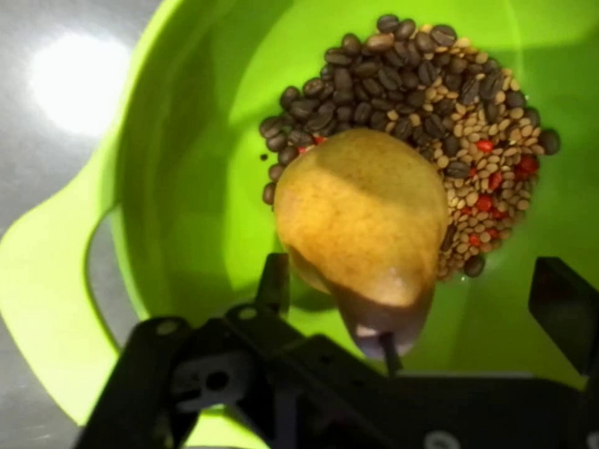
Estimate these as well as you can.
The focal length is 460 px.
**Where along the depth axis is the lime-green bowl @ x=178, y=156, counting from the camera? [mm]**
The lime-green bowl @ x=178, y=156 sits about 166 mm away.

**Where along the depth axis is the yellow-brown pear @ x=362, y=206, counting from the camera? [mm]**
The yellow-brown pear @ x=362, y=206 sits about 151 mm away.

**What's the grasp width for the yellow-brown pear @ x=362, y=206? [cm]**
My estimate is 6.1 cm.

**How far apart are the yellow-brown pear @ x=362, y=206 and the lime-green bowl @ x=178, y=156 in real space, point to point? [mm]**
Somewhere around 70 mm.

